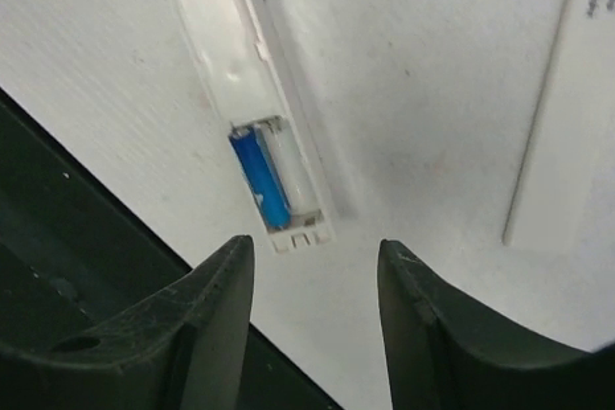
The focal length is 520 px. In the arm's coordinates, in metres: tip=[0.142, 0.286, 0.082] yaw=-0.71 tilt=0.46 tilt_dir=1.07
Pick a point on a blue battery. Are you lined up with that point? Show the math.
Blue battery: at (269, 196)
Where the gripper would land: (336, 148)
Offset right in the picture ~ -0.025 m
Offset up in the picture ~ -0.014 m
Picture right, in the arm's axes = (cos(yaw), sin(yaw)) = (cos(-0.71), sin(-0.71)) = (0.758, -0.652)
Picture up, in the arm's axes = (-sin(yaw), cos(yaw)) = (0.652, 0.758)
Move = offset right * picture right + offset up * picture up = -0.025 * (0.758, -0.652) + (-0.014) * (0.652, 0.758) = (-0.028, 0.006) m
Target = tip + move = (0.142, 0.286) + (-0.028, 0.006) = (0.114, 0.292) m
Distance to move = sqrt((-0.028)**2 + 0.006**2) = 0.029 m
Lined up (within 0.02 m)? 0.029 >= 0.02, so no
